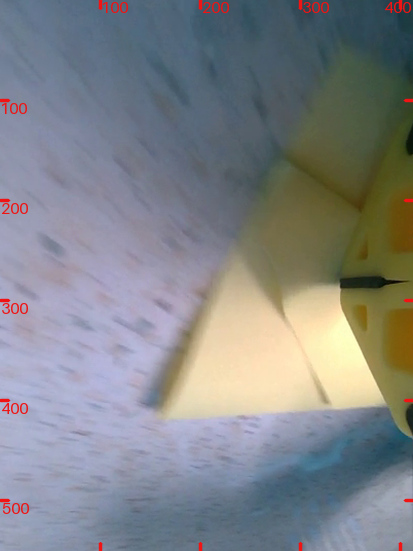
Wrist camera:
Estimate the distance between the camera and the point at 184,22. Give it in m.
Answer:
0.053
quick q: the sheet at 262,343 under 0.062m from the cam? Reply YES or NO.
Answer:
NO
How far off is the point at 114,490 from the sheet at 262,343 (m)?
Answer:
0.086
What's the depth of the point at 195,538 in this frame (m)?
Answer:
0.206
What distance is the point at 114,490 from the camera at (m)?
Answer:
0.142
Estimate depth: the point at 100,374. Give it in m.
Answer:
0.097
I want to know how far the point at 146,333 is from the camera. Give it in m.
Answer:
0.091
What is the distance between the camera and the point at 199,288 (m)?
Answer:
0.086
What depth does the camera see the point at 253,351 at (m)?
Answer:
0.103
